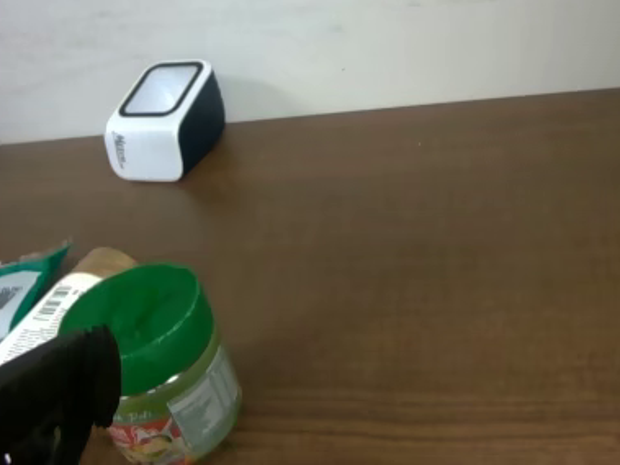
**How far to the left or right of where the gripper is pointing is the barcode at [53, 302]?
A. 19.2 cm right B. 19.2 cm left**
B

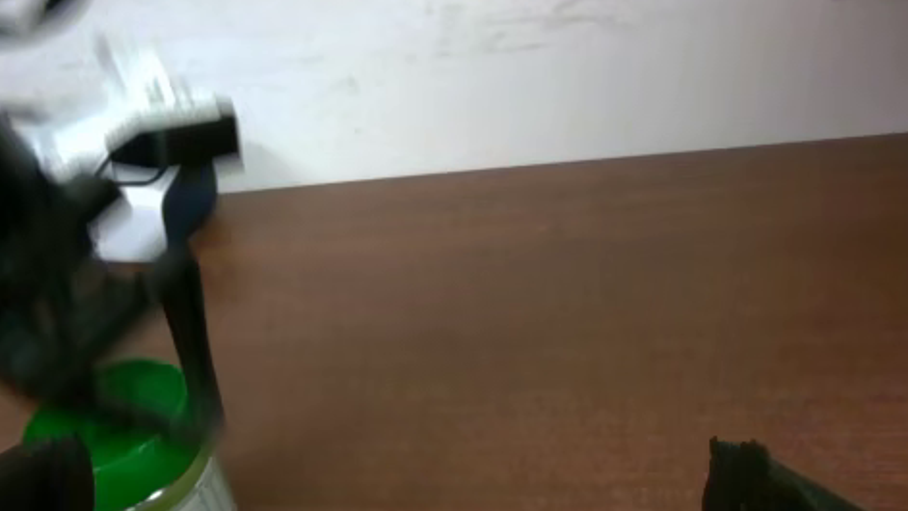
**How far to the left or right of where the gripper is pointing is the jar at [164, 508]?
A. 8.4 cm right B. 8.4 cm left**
B

